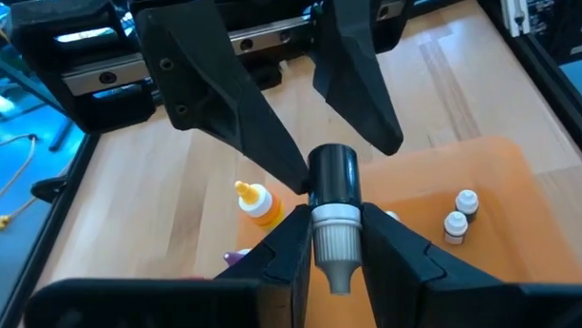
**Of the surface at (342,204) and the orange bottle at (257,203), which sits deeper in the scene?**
the orange bottle at (257,203)

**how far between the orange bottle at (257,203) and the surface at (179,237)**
0.196 m

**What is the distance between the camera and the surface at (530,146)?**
0.303 m

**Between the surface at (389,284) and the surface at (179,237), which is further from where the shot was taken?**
the surface at (179,237)

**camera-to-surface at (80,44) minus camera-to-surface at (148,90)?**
-0.032 m

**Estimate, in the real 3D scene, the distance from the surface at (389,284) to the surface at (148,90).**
0.143 m

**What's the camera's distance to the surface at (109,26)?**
0.117 m

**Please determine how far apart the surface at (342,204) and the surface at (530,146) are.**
0.307 m

